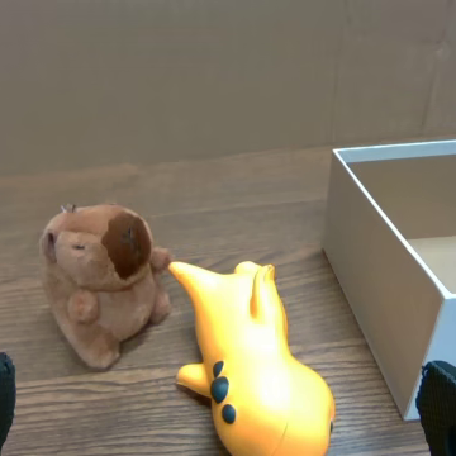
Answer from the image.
Input: A cursor meant for the yellow toy at (x=271, y=394) was placed on the brown plush toy at (x=105, y=261) by mistake. Which direction, as seen in this photo, corrects it: left or right?
1. left
2. right
Output: 2
Input: If the wrist camera rolled 180 degrees about its lens axis, on which side of the yellow toy at (x=271, y=394) would the brown plush toy at (x=105, y=261) appear, right or left?
1. left
2. right
Output: 2
Input: In OpenGL-style texture coordinates with v = 0 at the bottom of the image, which has the greater v, the yellow toy at (x=271, y=394) or the brown plush toy at (x=105, y=261)?
1. the brown plush toy
2. the yellow toy
Output: 1
